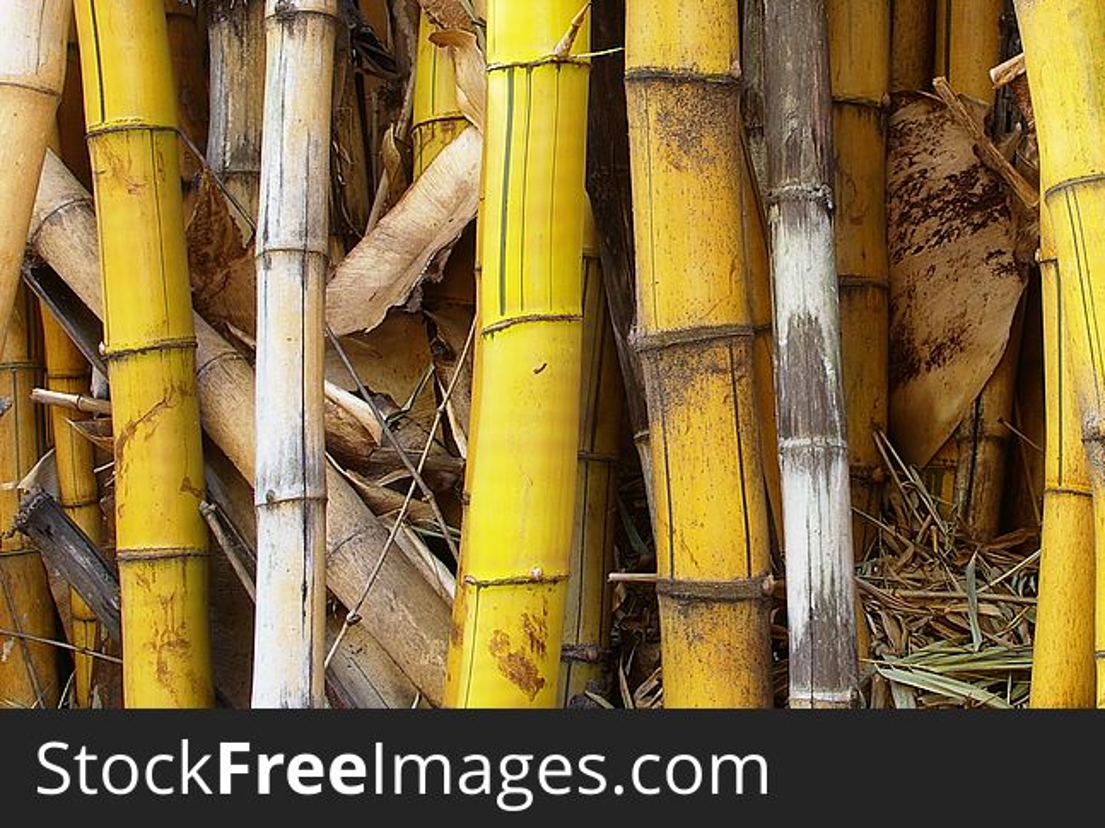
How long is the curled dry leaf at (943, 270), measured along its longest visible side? About 1.0 ft
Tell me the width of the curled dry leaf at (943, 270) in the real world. About 0.4 ft
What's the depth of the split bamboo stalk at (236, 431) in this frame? About 7.2 ft
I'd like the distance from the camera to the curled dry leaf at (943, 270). About 7.3 ft
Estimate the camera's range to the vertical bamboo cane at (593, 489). About 7.1 ft
